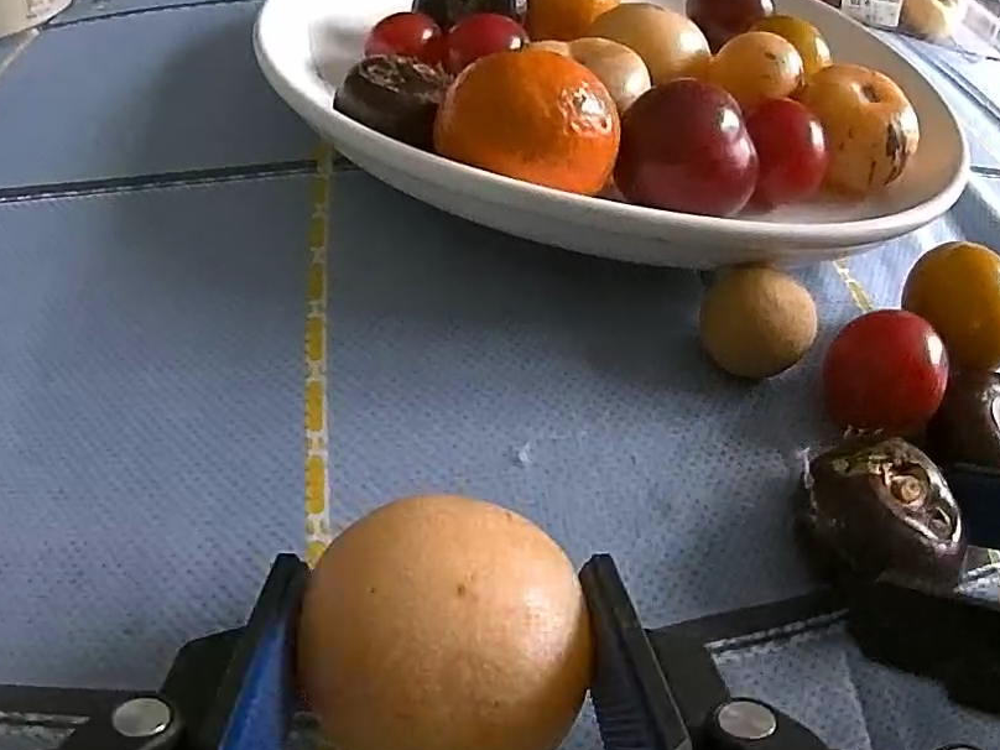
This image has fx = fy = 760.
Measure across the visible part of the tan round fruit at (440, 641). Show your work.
Actual size ≈ 4.1 cm
Edges: (297, 641), (590, 641)
Size in pixels = 590 - 297 = 293 px
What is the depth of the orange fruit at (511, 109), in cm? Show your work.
Actual size ≈ 4.2 cm
Edges: (447, 93), (619, 136)
Size in pixels = sqrt((619 - 447)^2 + (136 - 93)^2) = 177 px
Depth = focal length * actual size / size in pixels = 760 * 4.2 / 177 = 18.0 cm
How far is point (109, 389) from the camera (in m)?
0.17
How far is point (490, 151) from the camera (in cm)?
16.9
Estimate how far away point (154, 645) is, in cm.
12.8
